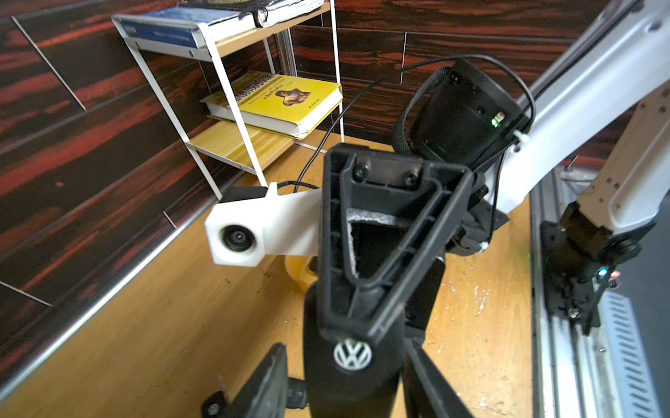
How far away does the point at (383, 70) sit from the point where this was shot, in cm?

64.2 cm

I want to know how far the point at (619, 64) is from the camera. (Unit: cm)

16.6 cm

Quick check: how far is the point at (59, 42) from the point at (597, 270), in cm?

85.4 cm

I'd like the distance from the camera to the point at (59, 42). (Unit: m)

0.349 m

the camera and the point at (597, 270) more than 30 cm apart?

yes

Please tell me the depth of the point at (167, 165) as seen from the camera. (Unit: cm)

52.4 cm

